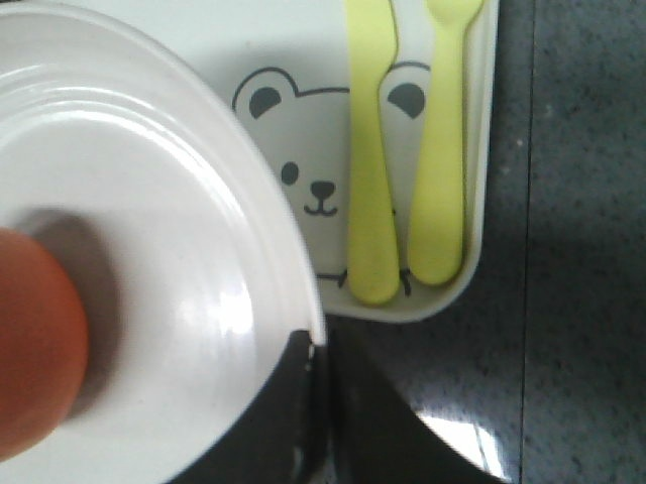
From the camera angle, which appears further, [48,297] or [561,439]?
[561,439]

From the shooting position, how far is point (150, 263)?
0.15 metres

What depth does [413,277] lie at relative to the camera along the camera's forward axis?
0.21 m

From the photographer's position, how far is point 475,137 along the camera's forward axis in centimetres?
20.4

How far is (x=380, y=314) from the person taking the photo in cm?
20.6

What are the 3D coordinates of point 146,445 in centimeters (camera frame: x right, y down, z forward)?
(-5.1, 6.3, 14.7)

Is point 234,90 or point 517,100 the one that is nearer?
point 517,100

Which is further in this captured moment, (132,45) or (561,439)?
(561,439)

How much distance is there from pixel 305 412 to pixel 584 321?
15.4 cm

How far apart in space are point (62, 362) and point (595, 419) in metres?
0.18

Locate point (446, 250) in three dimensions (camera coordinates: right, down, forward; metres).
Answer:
(0.051, 0.008, 0.202)

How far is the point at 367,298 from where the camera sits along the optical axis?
0.21 metres

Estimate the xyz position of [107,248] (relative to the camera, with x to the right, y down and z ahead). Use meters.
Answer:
(-0.064, 0.005, 0.150)

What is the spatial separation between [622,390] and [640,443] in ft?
0.06

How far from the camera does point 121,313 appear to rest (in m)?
0.15

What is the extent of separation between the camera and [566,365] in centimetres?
19.3

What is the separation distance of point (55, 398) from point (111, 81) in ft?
0.29

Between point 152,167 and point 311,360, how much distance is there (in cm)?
7.8

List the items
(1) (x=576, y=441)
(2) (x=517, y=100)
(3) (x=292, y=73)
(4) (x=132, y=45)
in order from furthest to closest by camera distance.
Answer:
1. (3) (x=292, y=73)
2. (2) (x=517, y=100)
3. (1) (x=576, y=441)
4. (4) (x=132, y=45)

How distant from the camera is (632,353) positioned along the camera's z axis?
0.611 feet

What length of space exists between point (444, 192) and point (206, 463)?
0.16m

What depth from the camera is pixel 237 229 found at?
13.7 cm

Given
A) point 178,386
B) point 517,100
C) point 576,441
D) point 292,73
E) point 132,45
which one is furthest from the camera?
point 292,73
